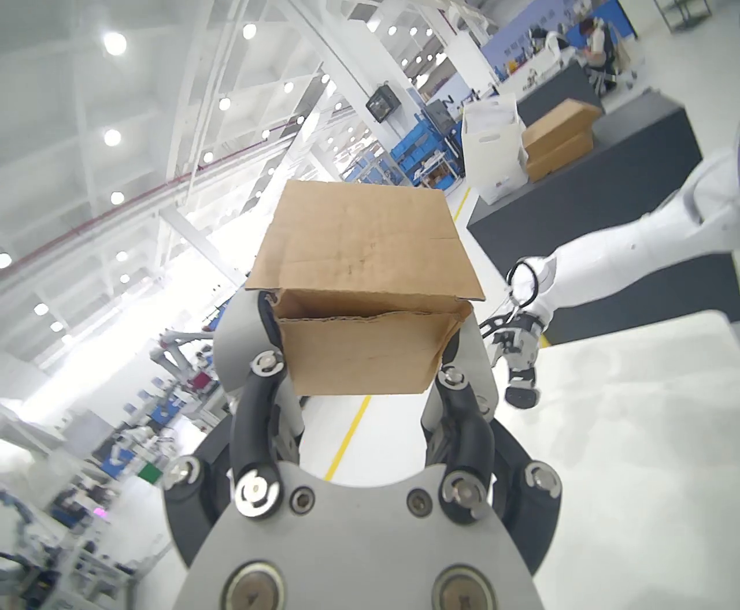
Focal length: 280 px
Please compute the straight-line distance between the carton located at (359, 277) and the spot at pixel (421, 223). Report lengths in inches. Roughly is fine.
My estimate is 2 inches.
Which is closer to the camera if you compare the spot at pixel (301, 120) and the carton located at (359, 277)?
It's the carton located at (359, 277).
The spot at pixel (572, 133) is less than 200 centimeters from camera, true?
yes
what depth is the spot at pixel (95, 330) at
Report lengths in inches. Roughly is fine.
Its depth is about 258 inches.
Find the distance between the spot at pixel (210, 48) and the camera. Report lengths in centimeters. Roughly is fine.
The camera is 471 centimeters from the spot at pixel (210, 48).
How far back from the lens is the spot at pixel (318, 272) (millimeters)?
The depth is 95 millimeters.
